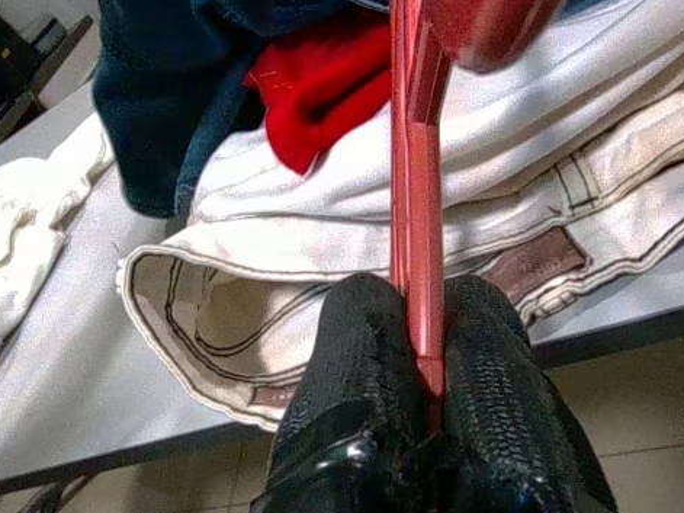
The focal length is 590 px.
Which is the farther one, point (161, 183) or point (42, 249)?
point (42, 249)

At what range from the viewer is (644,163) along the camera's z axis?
188mm

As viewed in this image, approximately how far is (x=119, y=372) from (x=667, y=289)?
0.266m

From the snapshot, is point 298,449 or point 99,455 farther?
point 99,455

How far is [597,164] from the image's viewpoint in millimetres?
196

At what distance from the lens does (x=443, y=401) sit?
75 mm

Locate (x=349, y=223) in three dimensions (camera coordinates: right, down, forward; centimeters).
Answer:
(0.3, -1.2, 21.7)

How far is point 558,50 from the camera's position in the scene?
0.596 ft

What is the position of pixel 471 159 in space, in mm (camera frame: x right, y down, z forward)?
(43, -32, 195)

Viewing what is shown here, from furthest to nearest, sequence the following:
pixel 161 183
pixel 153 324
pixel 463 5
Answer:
pixel 161 183, pixel 153 324, pixel 463 5

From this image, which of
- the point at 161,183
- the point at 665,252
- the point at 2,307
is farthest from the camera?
the point at 2,307

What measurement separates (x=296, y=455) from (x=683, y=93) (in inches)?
7.42

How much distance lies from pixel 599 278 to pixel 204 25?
0.188 metres

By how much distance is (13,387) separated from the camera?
38.3 cm

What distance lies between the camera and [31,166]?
0.607 meters

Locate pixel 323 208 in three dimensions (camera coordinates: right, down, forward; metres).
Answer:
(-0.006, -0.017, 0.213)

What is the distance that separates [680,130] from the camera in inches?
7.27

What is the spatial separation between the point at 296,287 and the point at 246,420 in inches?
2.32

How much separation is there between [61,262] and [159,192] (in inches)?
7.42

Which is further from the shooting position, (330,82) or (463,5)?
(330,82)

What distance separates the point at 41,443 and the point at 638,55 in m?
0.334

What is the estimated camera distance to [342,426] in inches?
2.35

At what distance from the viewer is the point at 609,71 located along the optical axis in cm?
17.6
